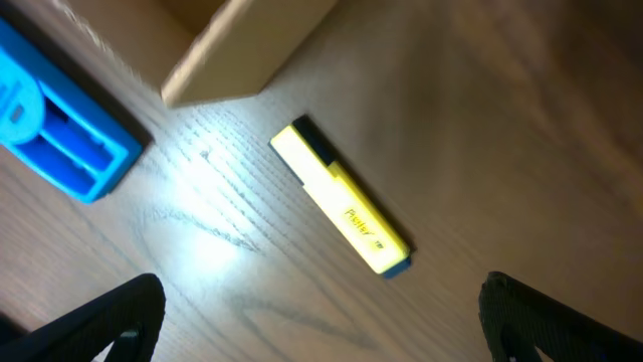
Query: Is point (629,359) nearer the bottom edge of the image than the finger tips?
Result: yes
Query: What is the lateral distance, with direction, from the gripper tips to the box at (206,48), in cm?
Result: left 3.2 cm
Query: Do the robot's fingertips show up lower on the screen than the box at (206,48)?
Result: yes
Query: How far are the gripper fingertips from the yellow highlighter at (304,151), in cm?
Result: 10.8 cm
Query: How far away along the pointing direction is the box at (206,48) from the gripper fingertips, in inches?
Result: 1.1 in
